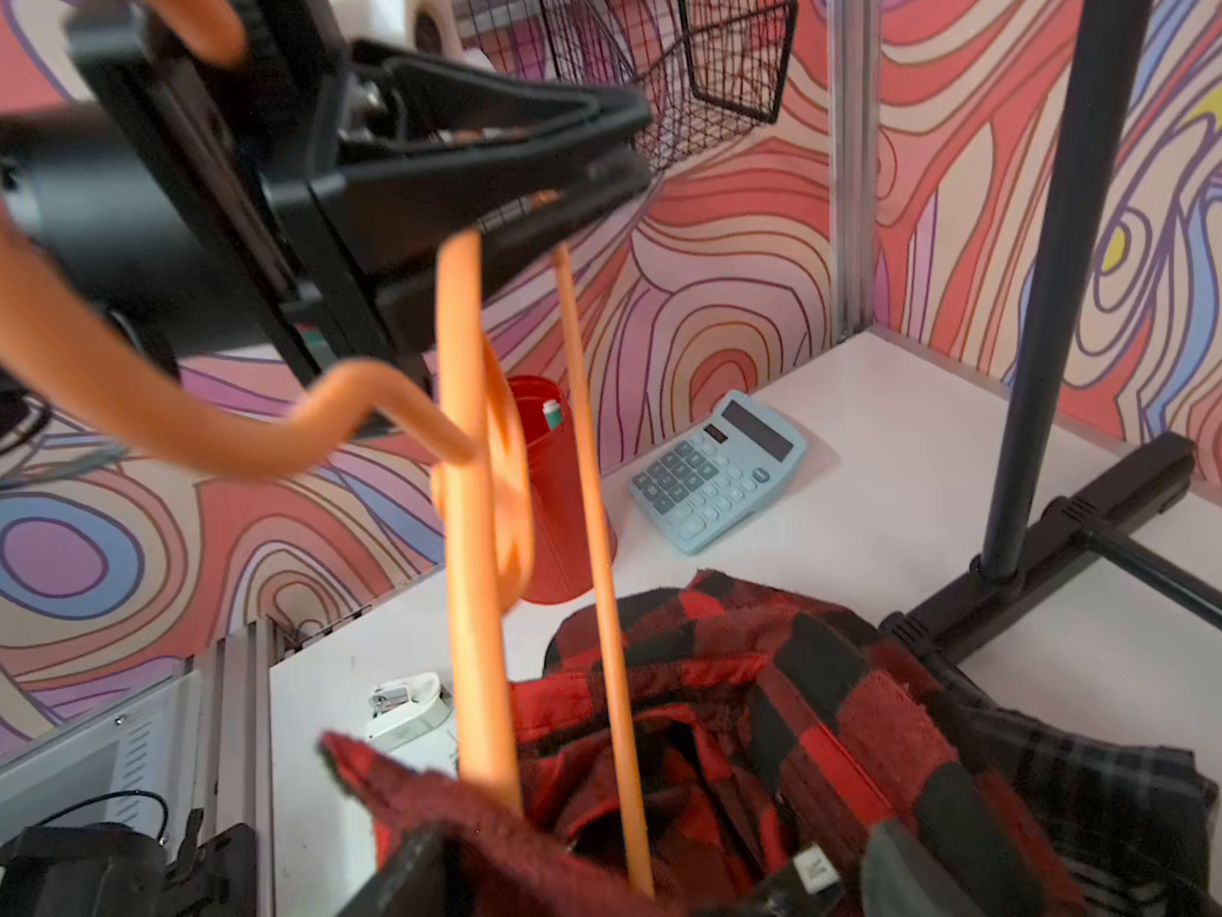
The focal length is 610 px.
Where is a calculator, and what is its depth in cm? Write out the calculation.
Position in the image: (719, 475)
Endpoints: (657, 527), (783, 418)
Apparent size = √((783 − 657)² + (527 − 418)²) = 167 px
Actual size ≈ 15.2 cm
Depth = focal length × actual size ÷ apparent size = 610 × 15.2 ÷ 167 = 55.5 cm
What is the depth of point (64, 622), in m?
0.52
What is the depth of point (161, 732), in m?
0.52
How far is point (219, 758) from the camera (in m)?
0.49
